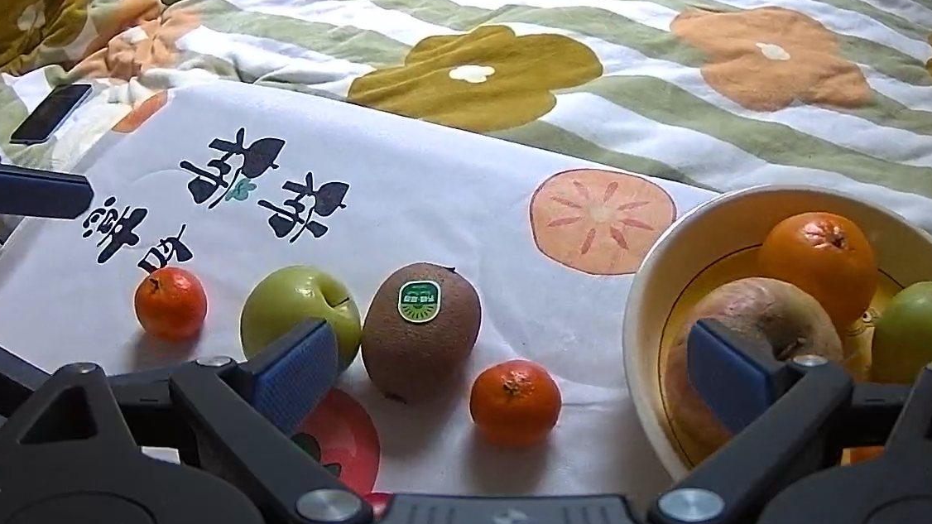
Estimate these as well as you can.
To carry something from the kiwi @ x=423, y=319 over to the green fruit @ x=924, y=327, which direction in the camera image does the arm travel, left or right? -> Right
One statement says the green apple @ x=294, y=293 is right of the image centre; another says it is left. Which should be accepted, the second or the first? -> The second
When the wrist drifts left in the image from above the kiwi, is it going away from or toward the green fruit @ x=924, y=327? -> Away from
